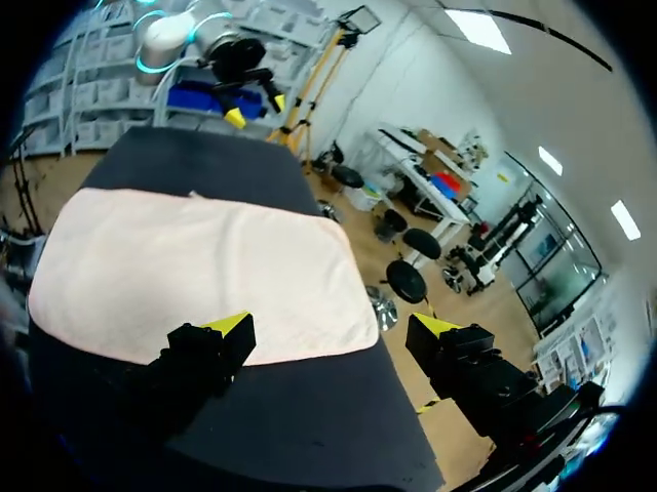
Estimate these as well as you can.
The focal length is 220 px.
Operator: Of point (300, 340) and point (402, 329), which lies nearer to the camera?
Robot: Point (300, 340)
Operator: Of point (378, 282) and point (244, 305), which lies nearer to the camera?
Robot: Point (244, 305)
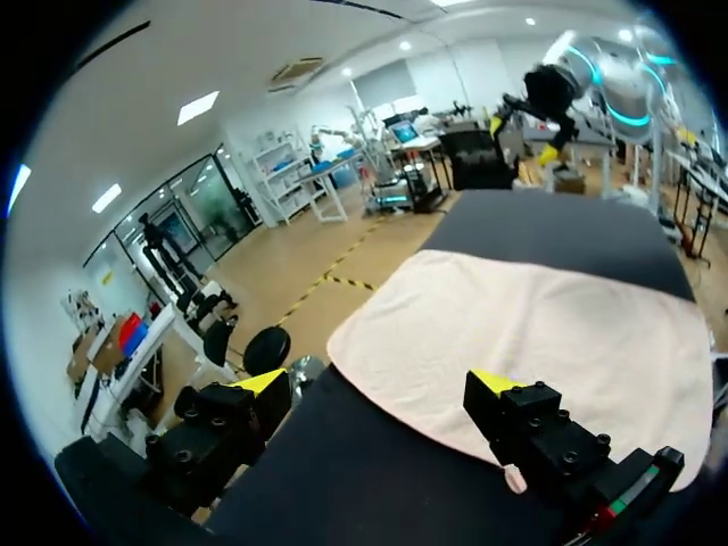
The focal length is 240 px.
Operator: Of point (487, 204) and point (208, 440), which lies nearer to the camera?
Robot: Point (208, 440)
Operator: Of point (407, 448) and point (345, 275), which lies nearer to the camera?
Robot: Point (407, 448)
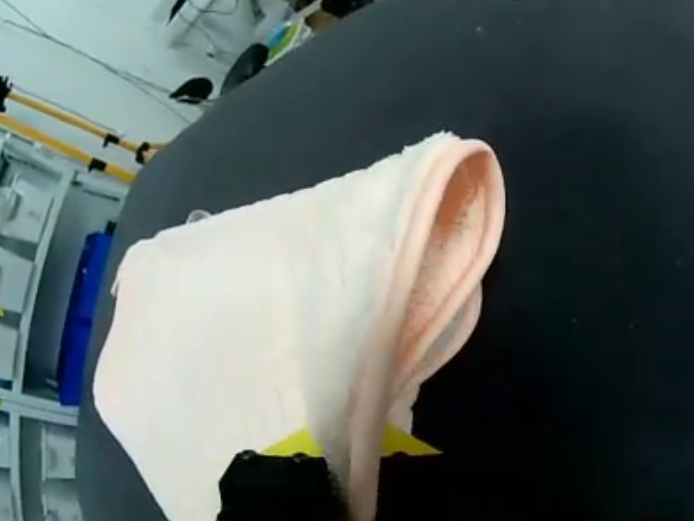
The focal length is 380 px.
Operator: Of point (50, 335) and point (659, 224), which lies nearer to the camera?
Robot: Point (659, 224)
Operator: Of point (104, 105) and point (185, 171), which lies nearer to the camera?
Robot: Point (185, 171)
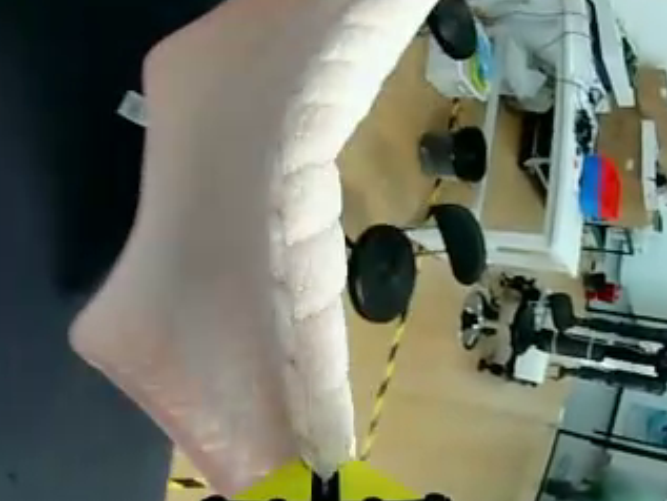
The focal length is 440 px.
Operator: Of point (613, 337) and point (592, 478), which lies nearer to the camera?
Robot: Point (613, 337)
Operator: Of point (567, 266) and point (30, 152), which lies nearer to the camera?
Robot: Point (30, 152)
